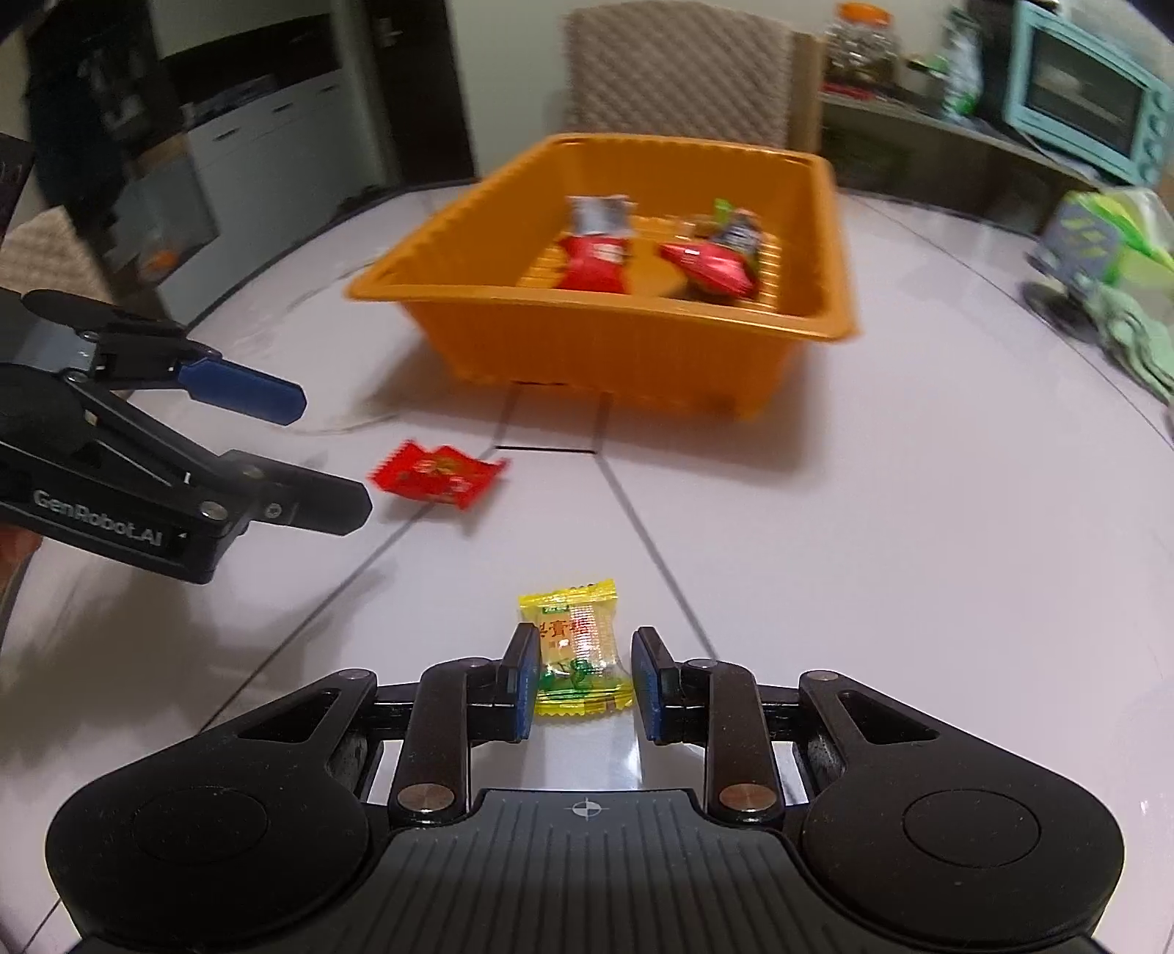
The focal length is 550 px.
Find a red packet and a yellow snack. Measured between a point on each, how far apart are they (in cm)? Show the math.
Red packet: at (442, 475), depth ~ 20.2 cm
Yellow snack: at (585, 680), depth ~ 14.8 cm
Gap in the image plane ~ 8.1 cm
Depth gap = 20.2 - 14.8 = 5.4 cm
Distance = sqrt(gap in the image plane**2 + depth gap**2) = sqrt(8.1**2 + 5.4**2) = 9.7 cm
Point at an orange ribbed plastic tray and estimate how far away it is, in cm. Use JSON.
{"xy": [478, 269], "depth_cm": 29.0}
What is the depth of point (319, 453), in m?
0.250
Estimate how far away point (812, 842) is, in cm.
4.7
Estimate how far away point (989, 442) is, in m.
0.220
